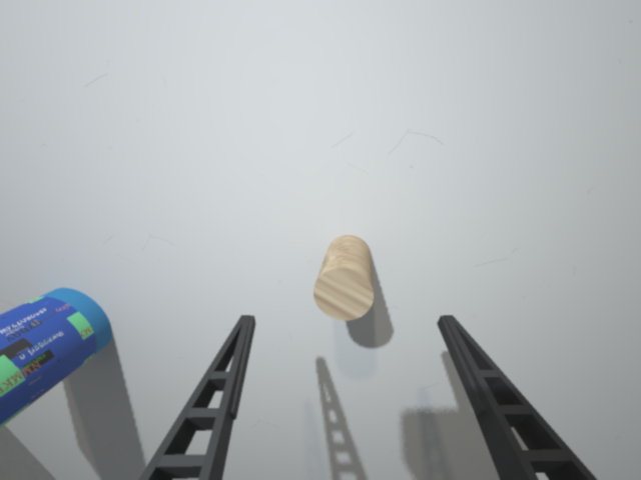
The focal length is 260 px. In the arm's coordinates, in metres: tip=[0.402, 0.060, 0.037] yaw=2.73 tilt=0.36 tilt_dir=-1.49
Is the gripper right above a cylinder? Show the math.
Cylinder: at (346, 279)
Going straight down, the gripper lands at: (349, 302)
Offset right in the image ≈ -0.002 m
Offset up in the image ≈ 0.013 m
Image right, in the arm's axes = (cos(yaw), sin(yaw)) = (cos(2.73), sin(2.73)) = (-0.916, 0.400)
Image up, in the arm's axes = (-sin(yaw), cos(yaw)) = (-0.400, -0.916)
Move = offset right × image right + offset up × image up = -0.002 × (-0.916, 0.400) + 0.013 × (-0.400, -0.916) = (-0.003, -0.013) m
Goal = tip + move = (0.402, 0.060) + (-0.003, -0.013) = (0.399, 0.047) m
Distance to move = √((-0.003)² + (-0.013)²) = 0.013 m
Lined up (within 0.02 m)? 0.013 < 0.02, so yes
